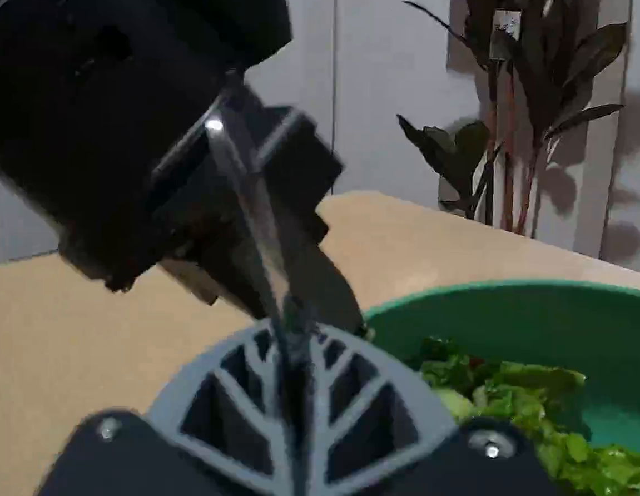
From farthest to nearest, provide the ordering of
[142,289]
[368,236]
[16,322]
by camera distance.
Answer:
[368,236]
[142,289]
[16,322]

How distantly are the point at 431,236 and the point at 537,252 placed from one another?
0.106 metres

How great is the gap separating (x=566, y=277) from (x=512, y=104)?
1072 mm

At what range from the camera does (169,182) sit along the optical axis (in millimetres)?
141

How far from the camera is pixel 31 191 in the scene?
0.459 feet

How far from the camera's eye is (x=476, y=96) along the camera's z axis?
1644 millimetres

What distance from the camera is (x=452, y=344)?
0.245 meters

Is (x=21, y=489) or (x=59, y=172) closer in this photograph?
(x=59, y=172)

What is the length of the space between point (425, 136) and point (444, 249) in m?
1.037

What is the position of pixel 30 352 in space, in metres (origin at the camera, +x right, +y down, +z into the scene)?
(-0.197, 0.075, 0.361)

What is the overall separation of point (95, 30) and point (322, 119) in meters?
2.383

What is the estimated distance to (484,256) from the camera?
52.2 cm

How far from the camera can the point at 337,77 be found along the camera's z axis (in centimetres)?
239.7

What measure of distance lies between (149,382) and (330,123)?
2.245 meters

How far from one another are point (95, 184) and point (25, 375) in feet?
0.850

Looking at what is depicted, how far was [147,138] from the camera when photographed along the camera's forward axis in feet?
0.455

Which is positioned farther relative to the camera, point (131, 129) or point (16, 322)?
point (16, 322)

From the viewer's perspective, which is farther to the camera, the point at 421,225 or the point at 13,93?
the point at 421,225

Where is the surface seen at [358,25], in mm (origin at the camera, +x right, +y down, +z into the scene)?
(170, -942, 2218)

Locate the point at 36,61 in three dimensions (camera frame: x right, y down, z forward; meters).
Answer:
(-0.070, -0.045, 0.123)

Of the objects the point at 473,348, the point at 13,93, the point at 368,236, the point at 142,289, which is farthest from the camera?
the point at 368,236

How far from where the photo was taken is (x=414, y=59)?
2013 millimetres

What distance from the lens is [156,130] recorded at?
139 mm
